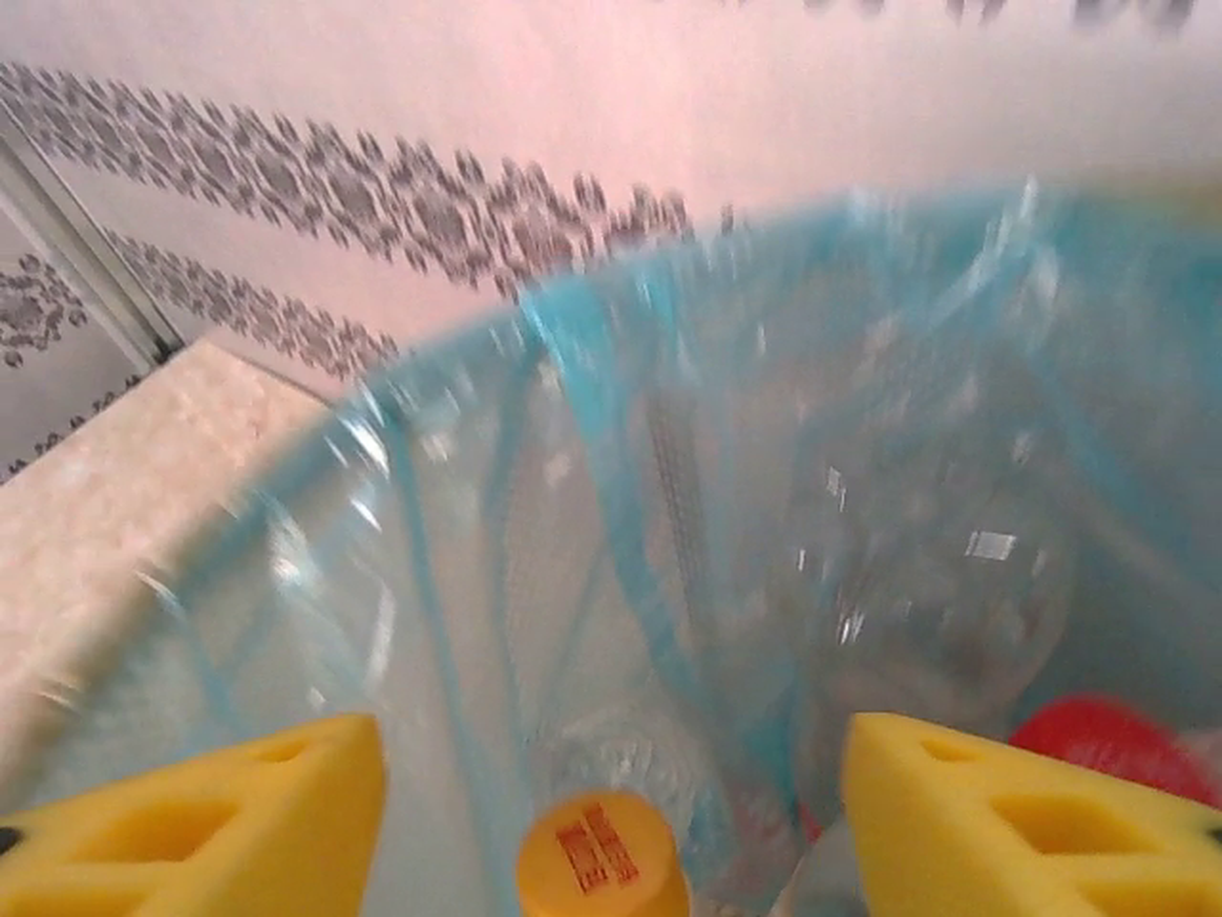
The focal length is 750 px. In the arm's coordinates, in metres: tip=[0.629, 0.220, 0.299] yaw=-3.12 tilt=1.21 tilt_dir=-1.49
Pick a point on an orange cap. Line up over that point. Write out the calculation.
Orange cap: at (602, 866)
Going straight down, the gripper lands at: (660, 870)
Offset right in the picture ≈ -0.011 m
Offset up in the picture ≈ 0.001 m
Picture right, in the arm's axes = (cos(yaw), sin(yaw)) = (cos(-3.12), sin(-3.12)) = (-1.000, -0.022)
Picture up, in the arm's axes = (-sin(yaw), cos(yaw)) = (0.022, -1.000)
Move = offset right · picture right + offset up · picture up = -0.011 · (-1.000, -0.022) + 0.001 · (0.022, -1.000) = (0.011, -0.001) m
Target = tip + move = (0.629, 0.220) + (0.011, -0.001) = (0.640, 0.219) m
Length of the move = √(0.011² + (-0.001)²) = 0.011 m
Already lined up (within 0.02 m)? 0.011 < 0.02, so yes
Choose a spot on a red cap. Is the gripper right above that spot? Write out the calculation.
Red cap: at (1108, 746)
Going straight down, the gripper lands at: (660, 870)
Offset right in the picture ≈ 0.075 m
Offset up in the picture ≈ 0.012 m
Picture right, in the arm's axes = (cos(yaw), sin(yaw)) = (cos(-3.12), sin(-3.12)) = (-1.000, -0.022)
Picture up, in the arm's axes = (-sin(yaw), cos(yaw)) = (0.022, -1.000)
Move = offset right · picture right + offset up · picture up = 0.075 · (-1.000, -0.022) + 0.012 · (0.022, -1.000) = (-0.075, -0.014) m
Target = tip + move = (0.629, 0.220) + (-0.075, -0.014) = (0.554, 0.206) m
Length of the move = √((-0.075)² + (-0.014)²) = 0.076 m
Lined up (within 0.02 m)? 0.076 ≥ 0.02, so no
